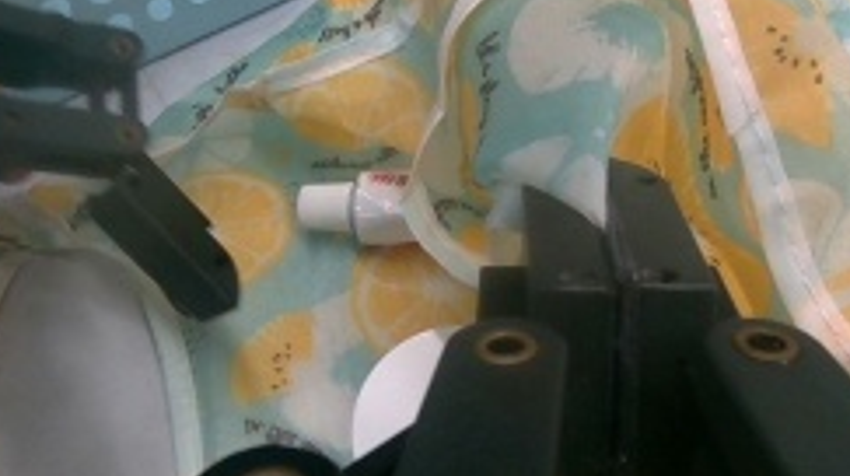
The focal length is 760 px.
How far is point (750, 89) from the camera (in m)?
0.129
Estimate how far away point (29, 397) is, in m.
0.208
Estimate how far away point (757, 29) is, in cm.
13.7
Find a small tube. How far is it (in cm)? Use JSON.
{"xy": [358, 204], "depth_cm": 21.8}
